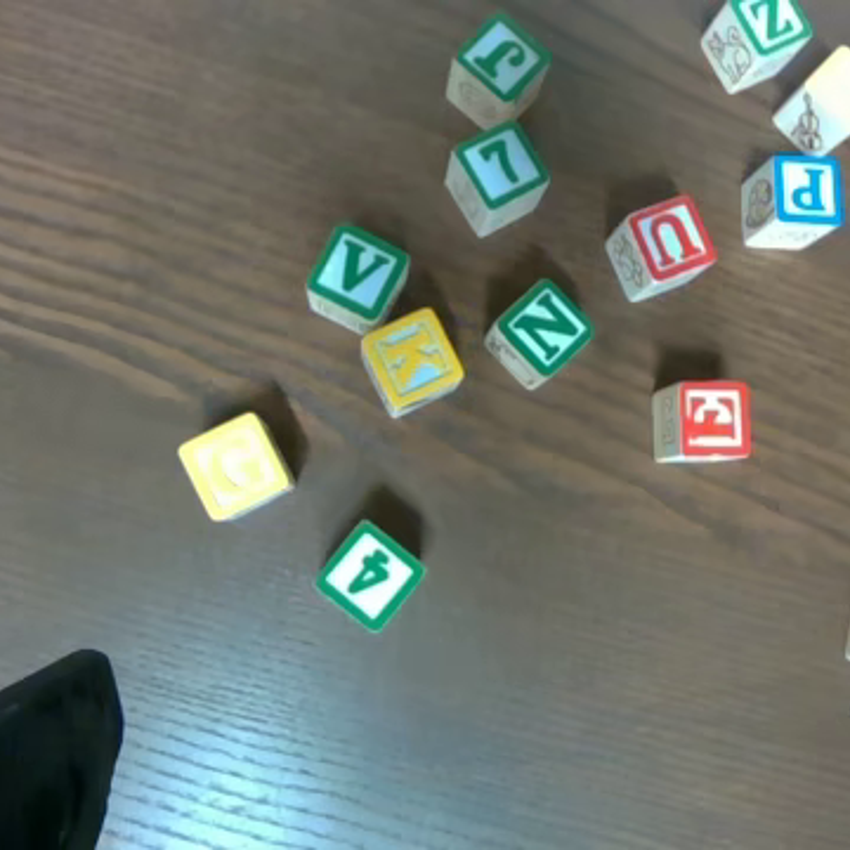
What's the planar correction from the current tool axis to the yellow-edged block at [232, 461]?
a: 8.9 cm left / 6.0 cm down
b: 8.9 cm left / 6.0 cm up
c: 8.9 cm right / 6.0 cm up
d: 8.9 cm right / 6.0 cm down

a

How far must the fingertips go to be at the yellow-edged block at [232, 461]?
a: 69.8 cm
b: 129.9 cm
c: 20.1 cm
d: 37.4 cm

c

